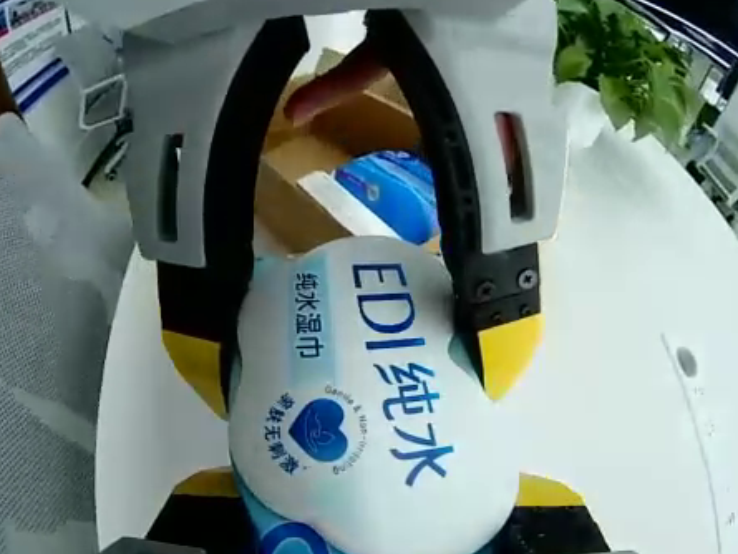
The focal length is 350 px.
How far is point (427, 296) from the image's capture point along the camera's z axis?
10.9 centimetres

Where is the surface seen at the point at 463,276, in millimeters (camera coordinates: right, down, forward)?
(23, 0, 83)

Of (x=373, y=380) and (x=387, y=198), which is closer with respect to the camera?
(x=373, y=380)

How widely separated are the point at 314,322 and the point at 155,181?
5.8 centimetres

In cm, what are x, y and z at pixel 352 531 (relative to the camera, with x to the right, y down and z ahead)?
(-0.4, 5.4, 6.1)

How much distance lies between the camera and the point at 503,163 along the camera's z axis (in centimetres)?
6.9

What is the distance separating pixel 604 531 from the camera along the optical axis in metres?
0.172

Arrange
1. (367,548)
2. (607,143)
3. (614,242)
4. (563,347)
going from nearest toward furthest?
(367,548)
(563,347)
(614,242)
(607,143)

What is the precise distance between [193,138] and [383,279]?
71mm

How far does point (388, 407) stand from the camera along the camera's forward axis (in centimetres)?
8.1

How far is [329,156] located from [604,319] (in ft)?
1.180

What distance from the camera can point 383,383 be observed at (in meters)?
0.086

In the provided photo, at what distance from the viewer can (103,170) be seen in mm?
1627

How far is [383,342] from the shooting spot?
9.6 cm

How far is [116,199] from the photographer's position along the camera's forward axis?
149.5 centimetres

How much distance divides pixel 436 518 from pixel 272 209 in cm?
27.6

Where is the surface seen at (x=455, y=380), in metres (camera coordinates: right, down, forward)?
(0.023, 0.028, 0.089)

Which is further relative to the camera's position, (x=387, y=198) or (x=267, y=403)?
(x=387, y=198)

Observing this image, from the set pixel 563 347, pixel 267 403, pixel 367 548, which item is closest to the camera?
pixel 367 548

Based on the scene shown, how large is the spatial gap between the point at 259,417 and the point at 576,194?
503 mm

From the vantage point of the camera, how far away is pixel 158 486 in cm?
17.8

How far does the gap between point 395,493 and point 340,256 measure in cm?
7.6

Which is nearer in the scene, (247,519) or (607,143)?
(247,519)
